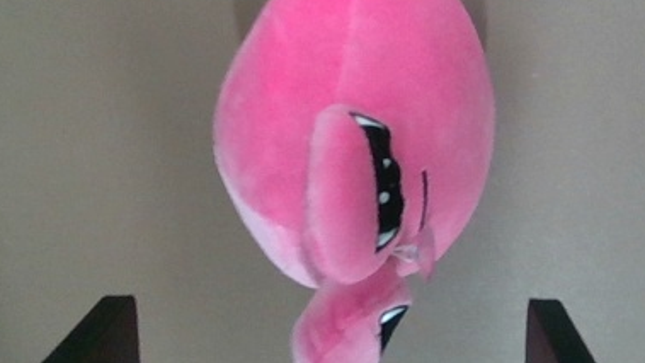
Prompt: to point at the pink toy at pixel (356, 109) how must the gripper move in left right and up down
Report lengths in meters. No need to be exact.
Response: Before approaching the pink toy at pixel (356, 109), the arm must first move 0.00 m right and 0.05 m up.

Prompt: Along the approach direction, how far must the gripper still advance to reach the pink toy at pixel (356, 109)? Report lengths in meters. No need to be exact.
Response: Counting only the direction the gripper points, the pink toy at pixel (356, 109) is ahead of the jaw tips by 0.09 m.

